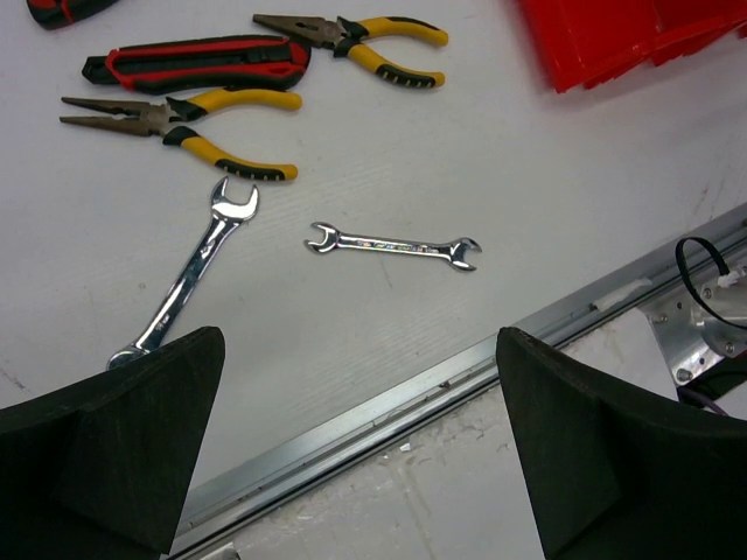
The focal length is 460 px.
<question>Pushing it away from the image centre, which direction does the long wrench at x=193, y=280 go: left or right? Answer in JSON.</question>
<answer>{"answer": "left"}</answer>
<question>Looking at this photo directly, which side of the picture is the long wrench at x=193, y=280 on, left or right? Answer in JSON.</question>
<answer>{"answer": "left"}</answer>
